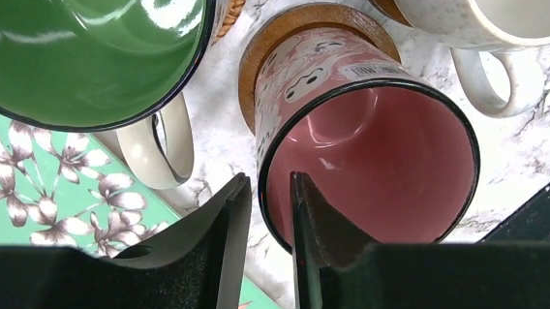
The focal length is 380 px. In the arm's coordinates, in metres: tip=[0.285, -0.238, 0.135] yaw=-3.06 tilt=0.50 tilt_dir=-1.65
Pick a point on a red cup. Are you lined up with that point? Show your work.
Red cup: at (384, 144)
Going straight down, the gripper lands at: (269, 180)
Error right in the image ≈ 0.068 m
Error up in the image ≈ -0.014 m (measured parallel to the ground, though from here the point appears above the landing spot)
Image right, in the arm's axes = (cos(yaw), sin(yaw)) = (cos(-3.06), sin(-3.06)) = (-0.997, -0.082)
Image up, in the arm's axes = (-sin(yaw), cos(yaw)) = (0.082, -0.997)
Move = error right * image right + error up * image up = 0.068 * (-0.997, -0.082) + (-0.014) * (0.082, -0.997) = (-0.069, 0.008) m
Target = tip + move = (0.285, -0.238) + (-0.069, 0.008) = (0.216, -0.230) m
Length of the move = sqrt((-0.069)^2 + 0.008^2) = 0.069 m
Lined up (within 0.02 m)? 0.069 >= 0.02, so no
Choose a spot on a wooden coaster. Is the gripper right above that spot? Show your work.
Wooden coaster: at (300, 18)
Going straight down, the gripper lands at: (269, 180)
Error right in the image ≈ 0.025 m
Error up in the image ≈ 0.052 m
Image right, in the arm's axes = (cos(yaw), sin(yaw)) = (cos(-3.06), sin(-3.06)) = (-0.997, -0.082)
Image up, in the arm's axes = (-sin(yaw), cos(yaw)) = (0.082, -0.997)
Move = error right * image right + error up * image up = 0.025 * (-0.997, -0.082) + 0.052 * (0.082, -0.997) = (-0.021, -0.054) m
Target = tip + move = (0.285, -0.238) + (-0.021, -0.054) = (0.264, -0.292) m
Length of the move = sqrt((-0.021)^2 + (-0.054)^2) = 0.058 m
Lined up (within 0.02 m)? 0.058 >= 0.02, so no
